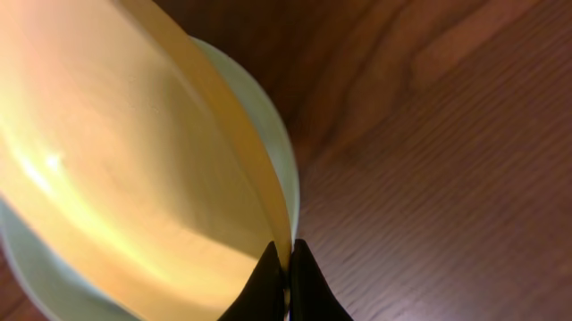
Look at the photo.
### How far is the matt brown wood-grain tabletop at (429, 134) located from the spot at (349, 133), in cm? Leave out the unit.
4.2

### How far into the scene is the matt brown wood-grain tabletop at (429, 134), counting from the camera, in cm? Leave out the unit.
15.2

### Estimate depth: the spot at (417, 94). (in cm) Leave out the unit.
15.2

### How far is the spot at (456, 251) from where the picture was taken, in cm? Leave out the unit.
15.1

### In the actual world, the spot at (97, 22) is how far from the spot at (550, 194), in cm? Leave out the unit.
20.8

### From the camera, how far is the spot at (324, 77), in cm? Leave out the unit.
16.0

